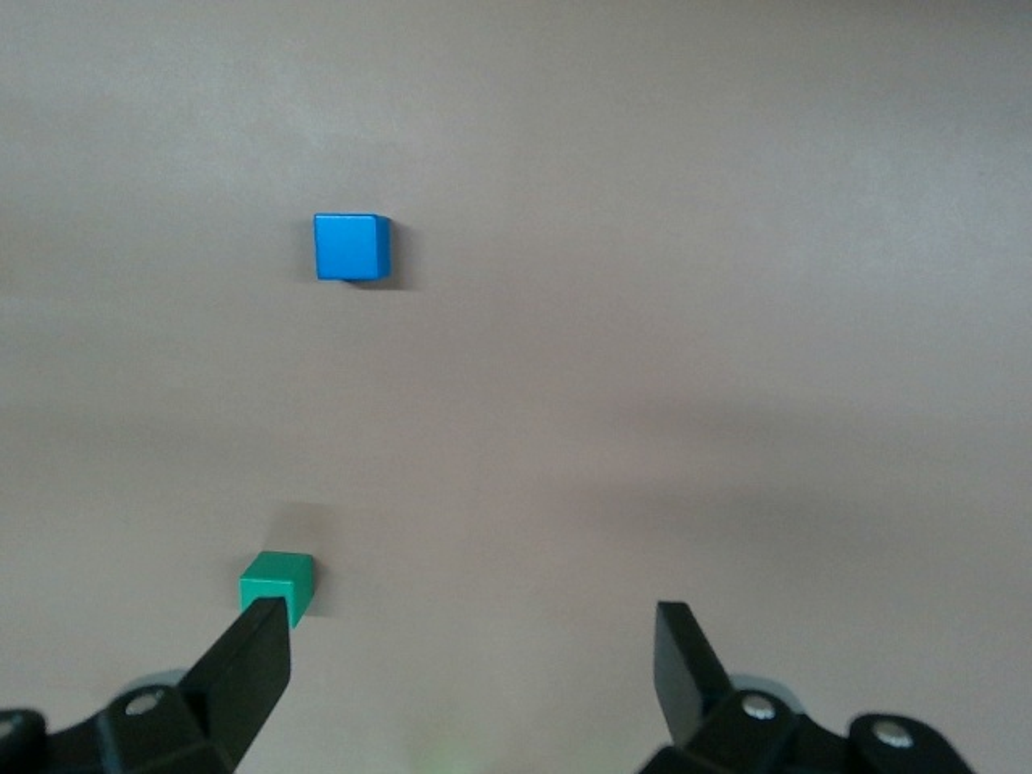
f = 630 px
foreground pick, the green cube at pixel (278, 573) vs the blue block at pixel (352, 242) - The blue block.
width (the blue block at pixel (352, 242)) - 5.5 centimetres.
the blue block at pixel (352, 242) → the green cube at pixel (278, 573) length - 30.5 centimetres.
